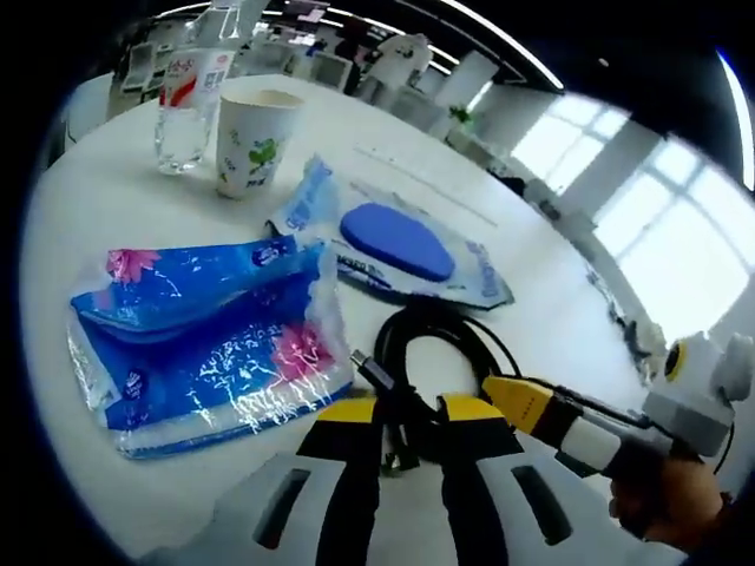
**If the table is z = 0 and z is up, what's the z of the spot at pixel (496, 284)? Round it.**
1 in.

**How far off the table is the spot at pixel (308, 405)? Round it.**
0 in.

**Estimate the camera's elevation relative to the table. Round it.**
5 in.

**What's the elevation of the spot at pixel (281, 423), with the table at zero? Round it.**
0 in.

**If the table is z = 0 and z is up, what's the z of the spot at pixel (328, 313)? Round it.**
1 in.

